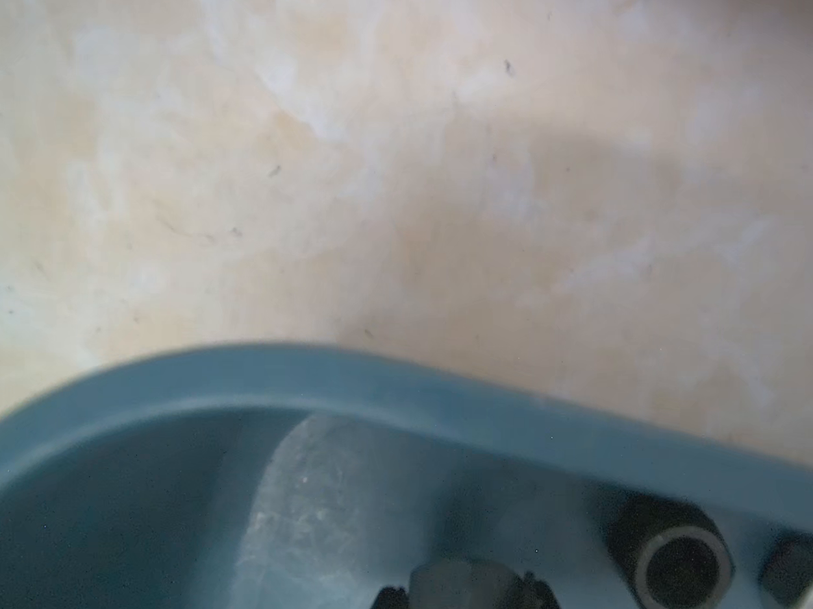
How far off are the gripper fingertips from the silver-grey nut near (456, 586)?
Straight-line range from the fingertips to the silver-grey nut near (456, 586): 0.7 centimeters.
